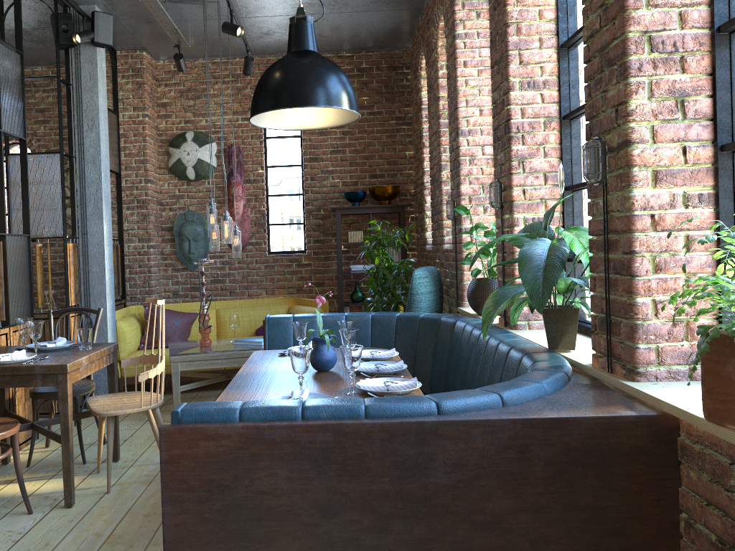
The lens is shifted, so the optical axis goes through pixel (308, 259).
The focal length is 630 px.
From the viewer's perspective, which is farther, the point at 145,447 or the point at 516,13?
the point at 145,447

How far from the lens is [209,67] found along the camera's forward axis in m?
6.67

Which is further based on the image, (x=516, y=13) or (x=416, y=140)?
(x=416, y=140)

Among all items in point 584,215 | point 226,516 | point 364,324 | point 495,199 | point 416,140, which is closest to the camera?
point 226,516

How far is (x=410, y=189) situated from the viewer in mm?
6606

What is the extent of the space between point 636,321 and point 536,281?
396 millimetres

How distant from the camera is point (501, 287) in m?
2.48

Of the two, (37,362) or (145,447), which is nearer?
(37,362)

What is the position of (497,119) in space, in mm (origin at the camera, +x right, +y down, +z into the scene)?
(978, -720, 3256)

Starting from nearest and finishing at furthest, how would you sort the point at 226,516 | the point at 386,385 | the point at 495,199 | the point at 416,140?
the point at 226,516 → the point at 386,385 → the point at 495,199 → the point at 416,140

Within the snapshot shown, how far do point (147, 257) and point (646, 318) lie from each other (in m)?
5.21

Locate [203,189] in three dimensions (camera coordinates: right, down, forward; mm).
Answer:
(-1101, -735, 6690)

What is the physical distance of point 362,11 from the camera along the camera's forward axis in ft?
18.2

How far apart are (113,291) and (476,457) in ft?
14.0

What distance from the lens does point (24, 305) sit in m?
4.31

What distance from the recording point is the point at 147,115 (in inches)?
250

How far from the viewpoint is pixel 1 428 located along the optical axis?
3011 mm

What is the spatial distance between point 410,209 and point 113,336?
3.22m

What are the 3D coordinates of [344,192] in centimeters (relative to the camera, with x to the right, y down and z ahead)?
(37, -67, 633)

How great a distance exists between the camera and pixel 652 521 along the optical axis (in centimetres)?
164

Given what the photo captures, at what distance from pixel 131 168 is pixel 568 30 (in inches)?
177

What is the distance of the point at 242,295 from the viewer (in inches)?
263

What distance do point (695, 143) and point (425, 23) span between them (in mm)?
3951
